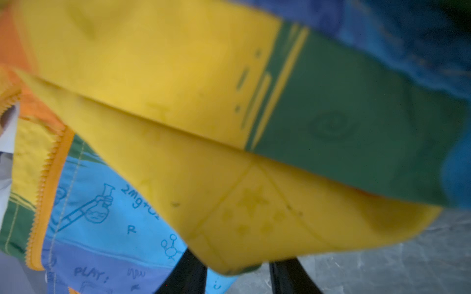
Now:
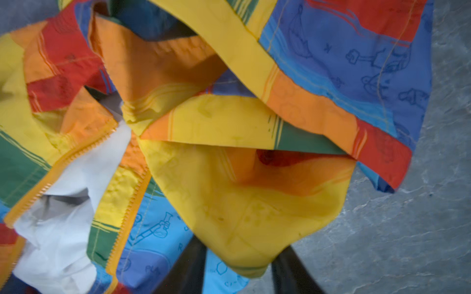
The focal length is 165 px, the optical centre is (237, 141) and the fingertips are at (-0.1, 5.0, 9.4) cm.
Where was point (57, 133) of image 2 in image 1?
out of view
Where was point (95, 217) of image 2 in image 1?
[12, 187]
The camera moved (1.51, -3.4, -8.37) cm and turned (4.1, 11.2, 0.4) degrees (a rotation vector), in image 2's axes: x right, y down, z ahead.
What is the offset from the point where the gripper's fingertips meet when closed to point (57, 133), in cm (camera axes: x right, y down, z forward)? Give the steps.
In image 1: out of view, so can't triangulate
Depth ≈ 13.7 cm
Right of the camera = (x − centre x) × depth ÷ focal length = (57 − 237) × 13.7 ÷ 165 = -14.9 cm
Down from the camera = (y − centre y) × depth ÷ focal length = (133 − 141) × 13.7 ÷ 165 = -0.7 cm
From the fingertips = (right, down, depth) − fingertips = (-14.9, -0.7, 13.7) − (-0.1, 5.0, 9.4) = (-14.8, -5.7, 4.3) cm
Would closing now pinch that exact spot? no
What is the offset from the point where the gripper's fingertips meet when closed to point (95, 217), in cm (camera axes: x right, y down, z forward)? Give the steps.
In image 1: (12, 187)
Lens distortion: small
With the camera's turn undone = (12, 187) rotated by (-4.1, -11.2, -0.4) degrees = (-126, 224)
Shift in x = -126 − 95 = -221 px
Pixels from centre = -126 − 237 = -363 px
Depth = (focal length × move right − pixels from centre × move ahead) ÷ shift = (165 × 1.51 − (-363) × (-8.37)) ÷ (-221) = (249.15 − 3038.31) ÷ (-221) = -2789.16 ÷ (-221) = 12.6 cm
Right of the camera ≈ -10.9 cm
Down from the camera ≈ 5.4 cm
From the fingertips = (right, down, depth) − fingertips = (-10.9, 5.4, 12.6) − (-0.1, 5.0, 9.4) = (-10.8, 0.4, 3.2) cm
Would closing now pinch that exact spot? no
